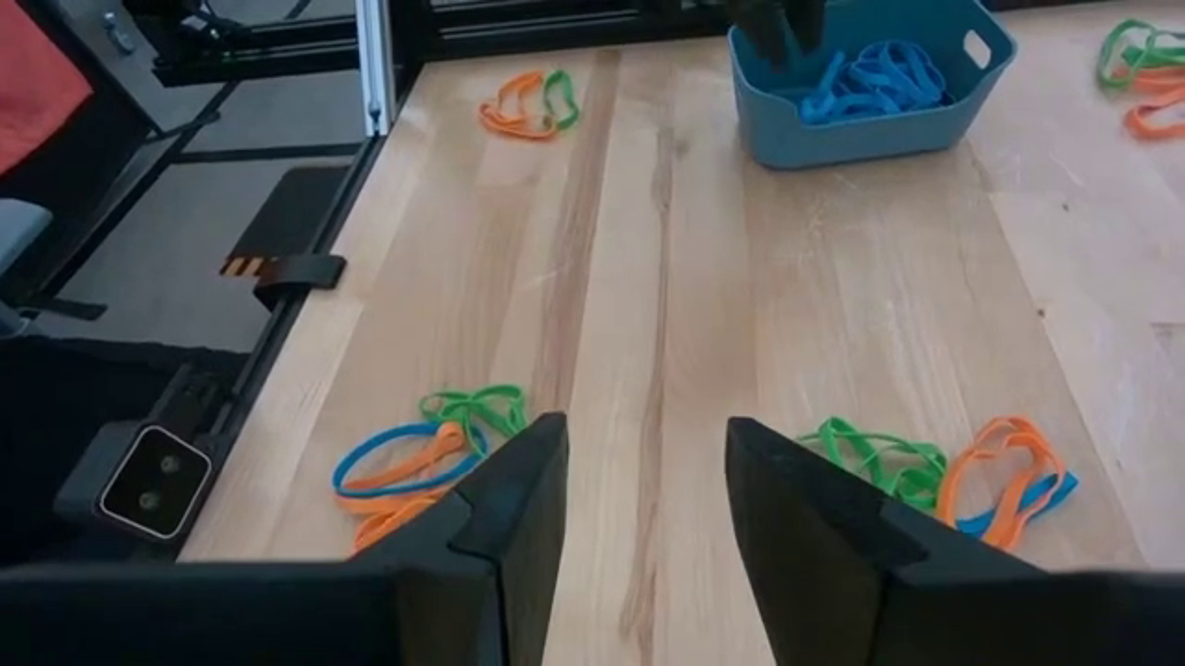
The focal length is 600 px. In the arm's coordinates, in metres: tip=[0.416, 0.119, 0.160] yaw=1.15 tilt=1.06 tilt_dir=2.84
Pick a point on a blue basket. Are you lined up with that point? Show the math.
Blue basket: pixel (787, 145)
Where the gripper would land, going straight down: (702, 645)
Error right in the picture ≈ 0.082 m
Error up in the picture ≈ 0.269 m
Picture right, in the arm's axes = (cos(yaw), sin(yaw)) = (cos(1.15), sin(1.15)) = (0.408, 0.913)
Picture up, in the arm's axes = (-sin(yaw), cos(yaw)) = (-0.913, 0.408)
Move = error right × picture right + error up × picture up = 0.082 × (0.408, 0.913) + 0.269 × (-0.913, 0.408) = (-0.212, 0.185) m
New position = tip + move = (0.416, 0.119) + (-0.212, 0.185) = (0.204, 0.304) m
Length of the move = √((-0.212)² + 0.185²) = 0.281 m
Lined up (within 0.02 m)? 0.281 ≥ 0.02, so no
